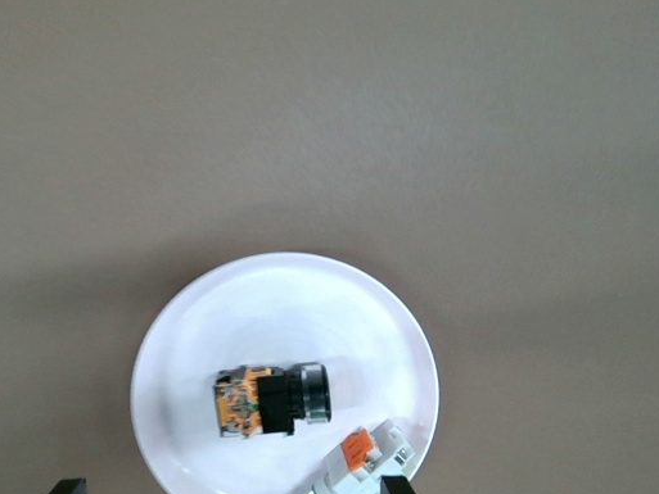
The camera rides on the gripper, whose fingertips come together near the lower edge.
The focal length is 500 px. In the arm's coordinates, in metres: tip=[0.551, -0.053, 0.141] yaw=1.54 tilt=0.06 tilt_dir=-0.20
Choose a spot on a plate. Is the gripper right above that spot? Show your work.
Plate: pixel (239, 317)
Spot straight below the gripper: (249, 357)
Offset right in the picture ≈ -0.005 m
Offset up in the picture ≈ 0.026 m
Picture right, in the arm's axes = (cos(yaw), sin(yaw)) = (cos(1.54), sin(1.54)) = (0.031, 1.000)
Picture up, in the arm's axes = (-sin(yaw), cos(yaw)) = (-1.000, 0.031)
Move = offset right · picture right + offset up · picture up = -0.005 · (0.031, 1.000) + 0.026 · (-1.000, 0.031) = (-0.026, -0.004) m
New position = tip + move = (0.551, -0.053) + (-0.026, -0.004) = (0.525, -0.057) m
Distance to move = √((-0.026)² + (-0.004)²) = 0.026 m
Lined up (within 0.02 m)? 0.026 ≥ 0.02, so no
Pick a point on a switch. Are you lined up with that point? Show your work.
Switch: pixel (270, 399)
Spot straight below the gripper: (249, 357)
Offset right in the picture ≈ 0.014 m
Offset up in the picture ≈ -0.018 m
Picture right, in the arm's axes = (cos(yaw), sin(yaw)) = (cos(1.54), sin(1.54)) = (0.031, 1.000)
Picture up, in the arm's axes = (-sin(yaw), cos(yaw)) = (-1.000, 0.031)
Move = offset right · picture right + offset up · picture up = 0.014 · (0.031, 1.000) + (-0.018) · (-1.000, 0.031) = (0.018, 0.013) m
New position = tip + move = (0.551, -0.053) + (0.018, 0.013) = (0.569, -0.040) m
Distance to move = √(0.018² + 0.013²) = 0.022 m
Lined up (within 0.02 m)? 0.022 ≥ 0.02, so no
